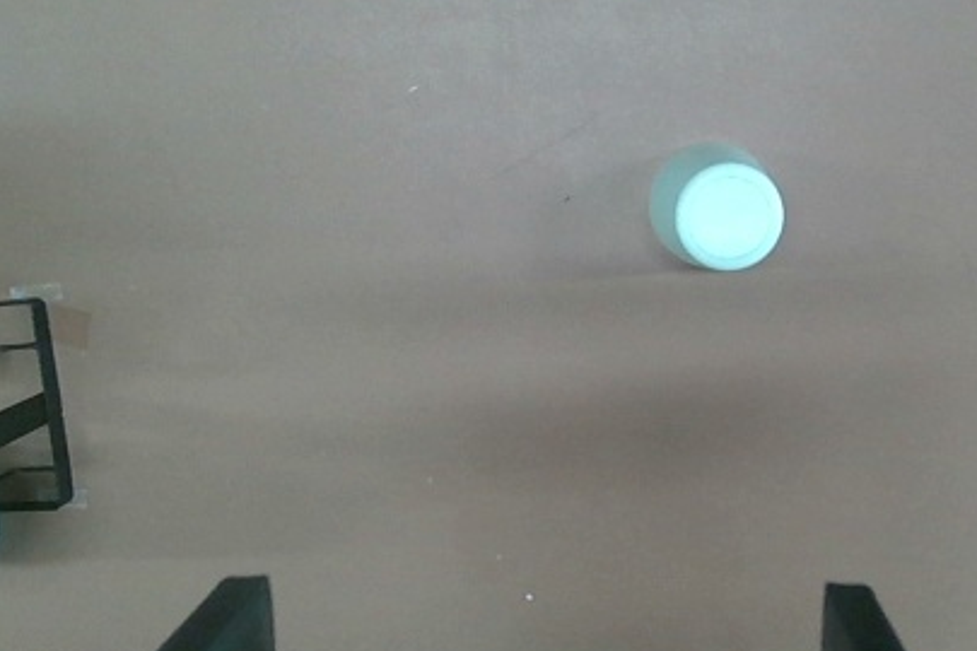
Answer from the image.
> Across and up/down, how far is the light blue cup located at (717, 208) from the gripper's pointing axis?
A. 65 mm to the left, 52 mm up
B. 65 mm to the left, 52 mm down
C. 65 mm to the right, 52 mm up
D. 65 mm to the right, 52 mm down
C
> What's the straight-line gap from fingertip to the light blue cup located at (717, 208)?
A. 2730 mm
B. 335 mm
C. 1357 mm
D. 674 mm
B
